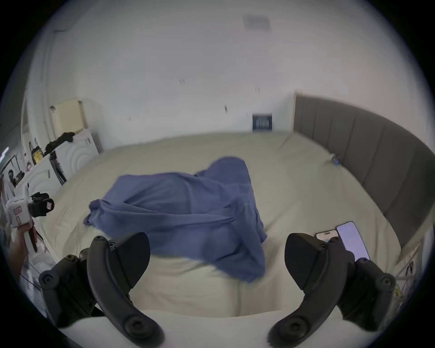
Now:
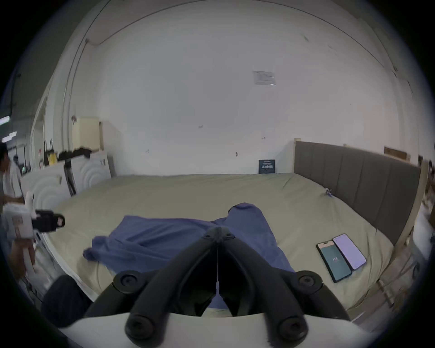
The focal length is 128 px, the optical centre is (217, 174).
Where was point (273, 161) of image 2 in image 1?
[270, 116]
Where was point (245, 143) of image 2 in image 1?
[236, 95]
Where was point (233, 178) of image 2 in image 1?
[222, 137]
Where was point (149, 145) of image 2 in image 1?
[130, 112]
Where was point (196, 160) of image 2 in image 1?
[181, 120]
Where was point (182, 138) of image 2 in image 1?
[163, 97]
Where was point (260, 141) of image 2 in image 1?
[254, 94]
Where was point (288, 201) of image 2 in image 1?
[284, 166]
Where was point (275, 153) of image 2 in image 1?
[272, 106]
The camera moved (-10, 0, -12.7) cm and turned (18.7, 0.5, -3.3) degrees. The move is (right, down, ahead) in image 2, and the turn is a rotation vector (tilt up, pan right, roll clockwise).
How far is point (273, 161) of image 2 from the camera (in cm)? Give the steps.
Match in image 1: (270, 116)
Lens distortion: too large to triangulate
Depth by eye ≈ 122.5 cm
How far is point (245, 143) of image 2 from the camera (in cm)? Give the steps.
Match in image 1: (236, 95)
Lens distortion: too large to triangulate
Depth by eye ≈ 120.6 cm
